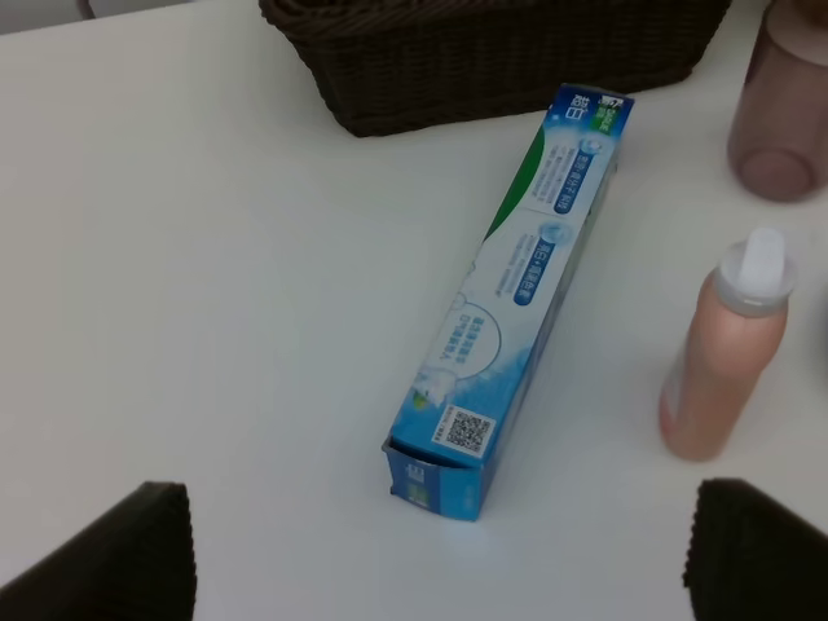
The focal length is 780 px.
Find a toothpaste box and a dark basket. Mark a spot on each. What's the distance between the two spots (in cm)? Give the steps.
Toothpaste box: pixel (458, 413), depth ≈ 31.8 cm
Dark basket: pixel (397, 65), depth ≈ 44.8 cm
Offset in the image plane ≈ 18.4 cm
Depth offset = 44.8 − 31.8 = 13.0 cm
Total distance = √(offset in the image plane² + depth offset²) = √(18.4² + 13.0²) = 22.5 cm
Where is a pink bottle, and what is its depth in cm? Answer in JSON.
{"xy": [738, 329], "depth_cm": 29.2}
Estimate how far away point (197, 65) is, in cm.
54.6
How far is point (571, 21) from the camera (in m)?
0.45
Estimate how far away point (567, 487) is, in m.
0.36
